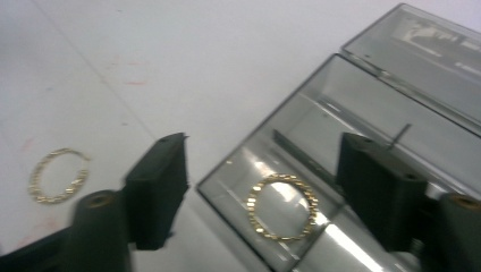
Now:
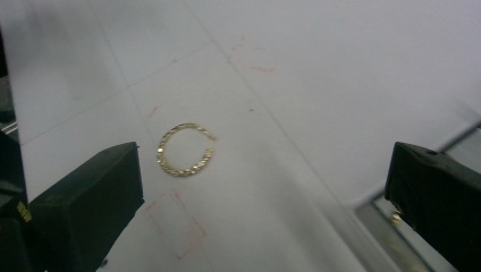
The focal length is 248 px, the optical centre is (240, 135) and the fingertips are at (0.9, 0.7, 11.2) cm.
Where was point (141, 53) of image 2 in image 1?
[12, 87]
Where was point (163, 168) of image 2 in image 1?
[37, 199]
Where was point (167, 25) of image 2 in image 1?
[41, 54]
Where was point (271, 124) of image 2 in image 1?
[143, 133]
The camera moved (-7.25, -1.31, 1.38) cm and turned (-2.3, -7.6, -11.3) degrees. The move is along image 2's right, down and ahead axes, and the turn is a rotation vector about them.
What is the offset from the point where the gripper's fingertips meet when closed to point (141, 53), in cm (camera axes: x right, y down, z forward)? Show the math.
In image 1: (12, 87)
Lens distortion: small
Without the rotation = (12, 87) rotated by (2.3, 7.6, 11.3) degrees = (77, 45)
Parallax in x = 77 - 141 = -64 px
Pixels from centre = 77 - 240 = -163 px
Depth = (focal length * move right - pixels from centre * move ahead) / parallax = (248 * (-7.25) - (-163) * 1.38) / (-64) = (-1798 - (-224.94)) / (-64) = -1573.06 / (-64) = 24.6 cm
Right of the camera = (x - centre x) * depth / focal length = (141 - 240) * 24.6 / 248 = -9.8 cm
Down from the camera = (y - centre y) * depth / focal length = (53 - 135) * 24.6 / 248 = -8.1 cm
Offset = (right, down, depth) - fingertips = (-9.8, -8.1, 24.6) - (0.9, 0.7, 11.2) = (-10.7, -8.8, 13.4) cm
Between the fingers? no
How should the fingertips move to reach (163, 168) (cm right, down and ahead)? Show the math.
In image 1: (37, 199)
Lens distortion: small
Without the rotation = (37, 199) rotated by (2.3, 7.6, 11.3) degrees = (81, 149)
Parallax in x = 81 - 163 = -82 px
Pixels from centre = 81 - 240 = -159 px
Depth = (focal length * move right - pixels from centre * move ahead) / parallax = (248 * (-7.25) - (-159) * 1.38) / (-82) = (-1798 - (-219.42)) / (-82) = -1578.58 / (-82) = 19.3 cm
Right of the camera = (x - centre x) * depth / focal length = (163 - 240) * 19.3 / 248 = -6.0 cm
Down from the camera = (y - centre y) * depth / focal length = (168 - 135) * 19.3 / 248 = 2.6 cm
Offset = (right, down, depth) - fingertips = (-6.0, 2.6, 19.3) - (0.9, 0.7, 11.2) = (-6.9, 1.9, 8.1) cm
Between the fingers? no
